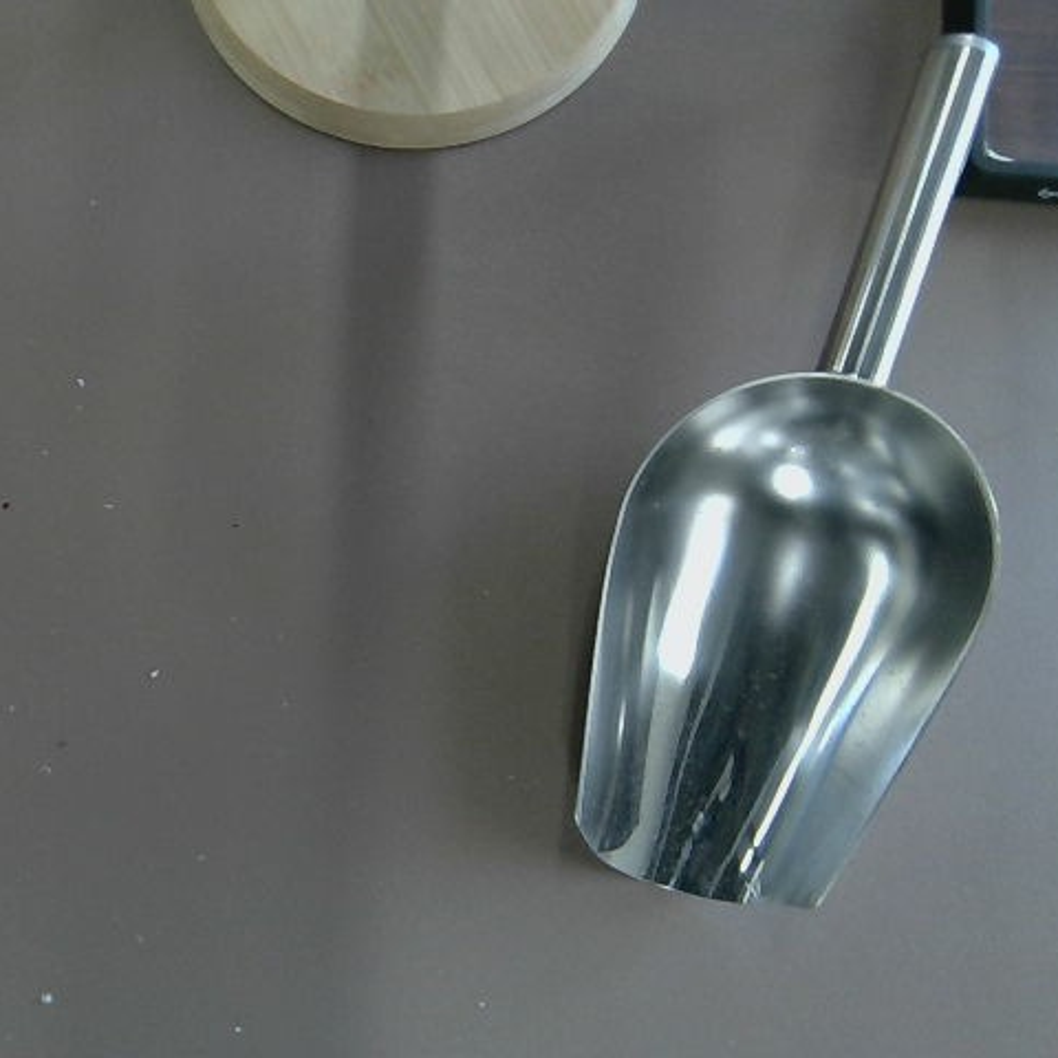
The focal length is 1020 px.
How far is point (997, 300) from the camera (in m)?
0.313
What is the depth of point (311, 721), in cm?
30.0
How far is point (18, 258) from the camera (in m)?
0.317
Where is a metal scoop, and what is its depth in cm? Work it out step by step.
Location: (805, 549)
Edge pixels: (705, 406), (995, 551)
Span in pixels = sqrt((995 - 705)^2 + (551 - 406)^2) = 324 px
Actual span: about 8.4 cm
Depth = focal length * actual span / span in pixels = 1020 * 8.4 / 324 = 26.4 cm
